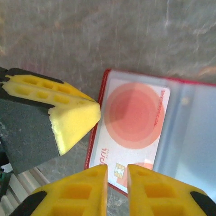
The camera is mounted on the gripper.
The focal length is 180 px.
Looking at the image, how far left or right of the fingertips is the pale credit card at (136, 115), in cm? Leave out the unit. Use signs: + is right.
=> 1.5
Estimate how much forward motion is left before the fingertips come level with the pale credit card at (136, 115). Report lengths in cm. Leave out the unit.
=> 5.7
